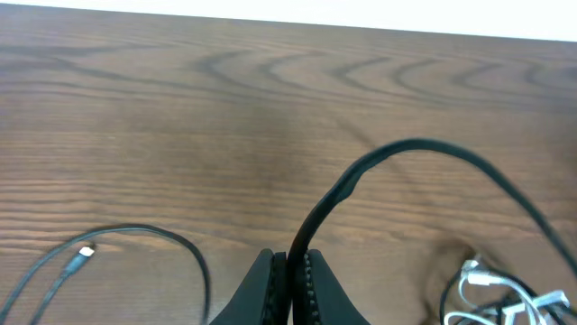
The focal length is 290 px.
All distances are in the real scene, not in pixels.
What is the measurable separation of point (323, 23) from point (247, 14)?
0.405ft

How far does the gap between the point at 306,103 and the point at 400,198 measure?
0.591ft

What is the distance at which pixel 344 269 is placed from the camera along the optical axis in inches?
13.01

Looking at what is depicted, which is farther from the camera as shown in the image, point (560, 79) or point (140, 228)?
point (560, 79)

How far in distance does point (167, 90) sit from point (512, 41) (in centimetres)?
59.6

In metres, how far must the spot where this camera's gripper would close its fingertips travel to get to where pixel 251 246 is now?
0.244

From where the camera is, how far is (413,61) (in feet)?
1.549

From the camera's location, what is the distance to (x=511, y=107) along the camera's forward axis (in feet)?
1.509

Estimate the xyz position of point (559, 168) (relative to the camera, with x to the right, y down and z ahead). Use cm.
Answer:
(39.3, 0.8, 42.4)

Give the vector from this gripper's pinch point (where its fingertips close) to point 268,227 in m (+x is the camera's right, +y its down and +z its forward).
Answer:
(-0.025, 0.041, 0.243)

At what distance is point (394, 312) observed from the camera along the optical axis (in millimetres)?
319

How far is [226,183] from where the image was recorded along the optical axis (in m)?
0.354

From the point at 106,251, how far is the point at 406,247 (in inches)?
13.23

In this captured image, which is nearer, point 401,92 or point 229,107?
point 229,107

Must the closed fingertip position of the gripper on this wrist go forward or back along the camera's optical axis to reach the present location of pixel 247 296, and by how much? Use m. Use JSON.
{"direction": "back", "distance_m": 0.031}

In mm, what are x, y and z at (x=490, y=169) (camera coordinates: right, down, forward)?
(281, 9, 408)

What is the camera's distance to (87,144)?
0.352 meters

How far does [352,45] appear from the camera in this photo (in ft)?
1.543

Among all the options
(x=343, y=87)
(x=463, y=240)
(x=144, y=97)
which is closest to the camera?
(x=463, y=240)

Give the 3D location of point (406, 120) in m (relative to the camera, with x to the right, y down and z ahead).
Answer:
(0.167, -0.061, 0.424)

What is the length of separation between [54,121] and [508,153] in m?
0.616

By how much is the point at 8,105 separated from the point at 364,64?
1.584 ft

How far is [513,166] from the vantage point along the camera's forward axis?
41.5 cm

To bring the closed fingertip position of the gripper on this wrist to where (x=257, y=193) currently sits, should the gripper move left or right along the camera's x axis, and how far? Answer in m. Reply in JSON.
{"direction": "left", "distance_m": 0.039}

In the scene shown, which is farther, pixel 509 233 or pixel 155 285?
pixel 509 233

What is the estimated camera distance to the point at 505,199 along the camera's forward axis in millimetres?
392

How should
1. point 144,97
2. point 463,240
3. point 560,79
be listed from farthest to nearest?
1. point 560,79
2. point 144,97
3. point 463,240
